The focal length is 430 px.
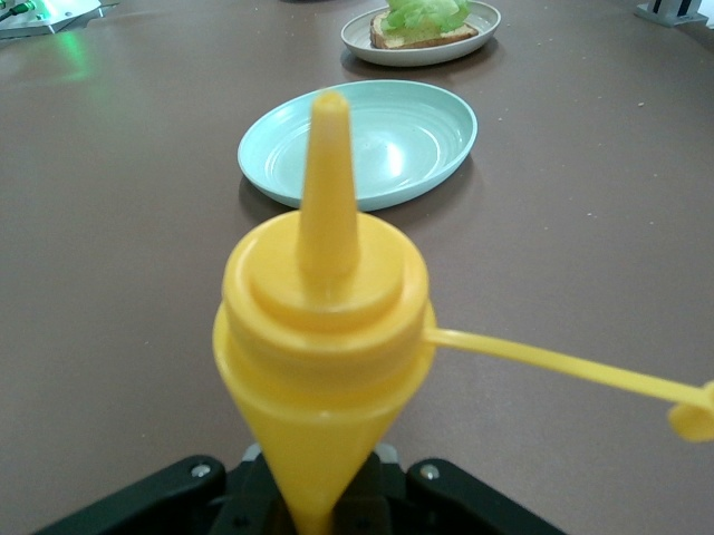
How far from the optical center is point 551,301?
9.61 inches

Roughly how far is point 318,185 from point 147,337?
0.231m

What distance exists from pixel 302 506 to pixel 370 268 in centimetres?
6.6

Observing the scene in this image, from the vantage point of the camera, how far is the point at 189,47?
2.214 ft

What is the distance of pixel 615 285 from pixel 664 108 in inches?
9.13

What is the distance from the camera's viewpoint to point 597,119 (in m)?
0.375

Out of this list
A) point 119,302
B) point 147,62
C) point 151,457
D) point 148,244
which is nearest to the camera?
point 151,457

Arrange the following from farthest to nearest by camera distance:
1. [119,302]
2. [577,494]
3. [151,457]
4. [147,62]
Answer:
1. [147,62]
2. [119,302]
3. [151,457]
4. [577,494]

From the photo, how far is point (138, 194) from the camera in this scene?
1.255 feet

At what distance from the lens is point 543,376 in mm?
213

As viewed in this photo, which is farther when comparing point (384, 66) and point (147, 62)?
point (147, 62)

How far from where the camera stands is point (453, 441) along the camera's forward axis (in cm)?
19.5

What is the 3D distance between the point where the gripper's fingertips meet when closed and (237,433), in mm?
72

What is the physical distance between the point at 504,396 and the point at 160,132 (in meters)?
0.442

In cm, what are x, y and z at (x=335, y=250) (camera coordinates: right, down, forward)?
(-0.5, -0.4, 8.2)

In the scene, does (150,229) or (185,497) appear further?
(150,229)

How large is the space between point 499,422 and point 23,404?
0.256m

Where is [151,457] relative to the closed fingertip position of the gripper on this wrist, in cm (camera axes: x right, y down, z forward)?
(-9.1, 3.2, 4.5)

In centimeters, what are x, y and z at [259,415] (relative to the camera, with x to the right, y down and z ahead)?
(-2.0, 3.0, 8.8)

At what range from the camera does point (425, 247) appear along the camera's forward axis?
0.941 ft

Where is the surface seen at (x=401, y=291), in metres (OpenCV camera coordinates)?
(0.008, 0.004, 0.088)

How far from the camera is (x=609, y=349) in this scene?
0.218m

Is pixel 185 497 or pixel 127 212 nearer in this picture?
pixel 185 497

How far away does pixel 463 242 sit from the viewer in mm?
286

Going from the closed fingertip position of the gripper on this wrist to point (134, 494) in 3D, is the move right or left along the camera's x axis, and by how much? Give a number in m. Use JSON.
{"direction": "left", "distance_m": 0.043}

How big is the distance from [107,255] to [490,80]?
0.403 metres

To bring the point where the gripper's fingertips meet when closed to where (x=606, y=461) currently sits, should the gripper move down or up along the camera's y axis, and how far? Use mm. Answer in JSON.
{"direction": "down", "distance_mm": 22}
